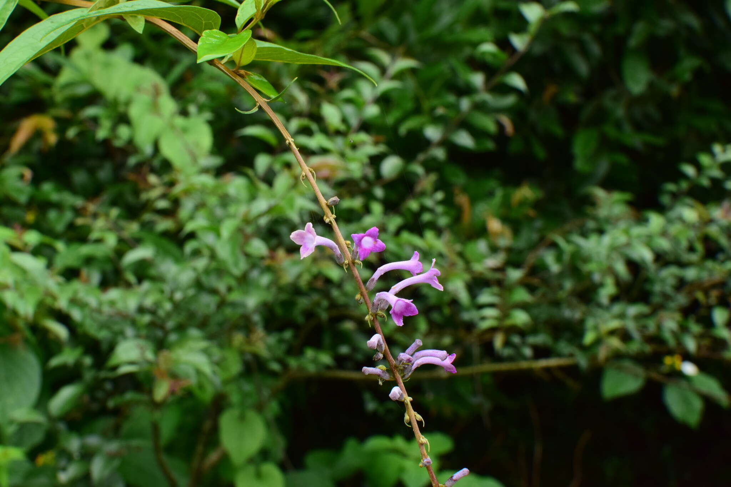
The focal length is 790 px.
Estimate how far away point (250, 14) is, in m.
0.229
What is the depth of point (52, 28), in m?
0.206
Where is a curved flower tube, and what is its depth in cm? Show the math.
Position in the image: (396, 265)
Opposite edges: (366, 284), (418, 260)
Size in pixels = sqrt((418 - 366)^2 + (284 - 260)^2) = 57 px
True size ≈ 1.7 cm
Distance = focal length * true size / size in pixels = 790 * 1.7 / 57 = 23.6 cm
